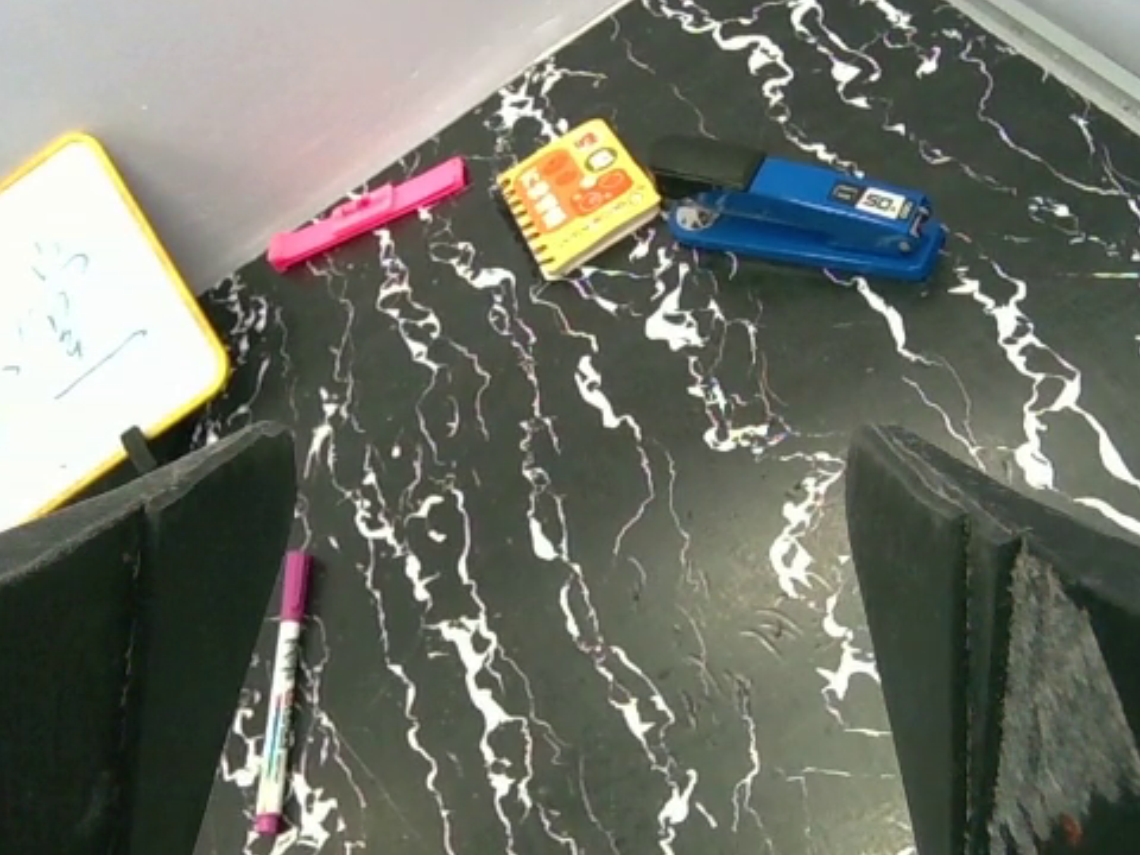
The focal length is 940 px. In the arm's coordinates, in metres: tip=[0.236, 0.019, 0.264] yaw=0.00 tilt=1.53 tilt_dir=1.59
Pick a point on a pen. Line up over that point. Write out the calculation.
Pen: at (293, 606)
Where the gripper would land: (896, 766)
Offset right in the image: about -0.293 m
Offset up in the image: about 0.107 m
Image right, in the arm's axes = (cos(yaw), sin(yaw)) = (cos(0.00), sin(0.00)) = (1.000, 0.000)
Image up, in the arm's axes = (-sin(yaw), cos(yaw)) = (0.000, 1.000)
Move = offset right * image right + offset up * image up = -0.293 * (1.000, 0.000) + 0.107 * (0.000, 1.000) = (-0.293, 0.107) m
Target = tip + move = (0.236, 0.019) + (-0.293, 0.107) = (-0.057, 0.126) m
Length of the move = sqrt((-0.293)^2 + 0.107^2) = 0.312 m
Lined up before the move (within 0.02 m)? 0.312 >= 0.02, so no
